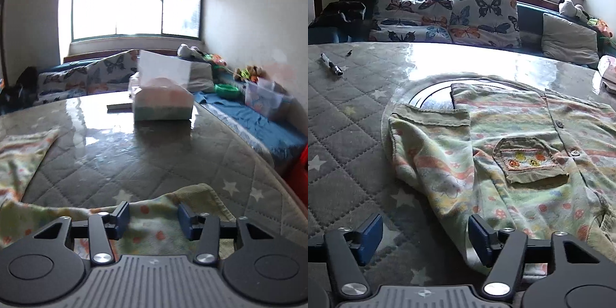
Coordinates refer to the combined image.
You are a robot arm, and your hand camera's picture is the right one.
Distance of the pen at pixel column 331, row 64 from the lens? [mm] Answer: 397 mm
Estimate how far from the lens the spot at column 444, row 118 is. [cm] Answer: 32.0 cm
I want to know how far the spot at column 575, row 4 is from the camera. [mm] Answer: 2382 mm
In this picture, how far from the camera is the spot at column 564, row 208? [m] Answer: 0.217 m
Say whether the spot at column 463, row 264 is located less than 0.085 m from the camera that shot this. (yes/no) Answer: No
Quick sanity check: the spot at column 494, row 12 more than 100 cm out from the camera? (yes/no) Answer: Yes
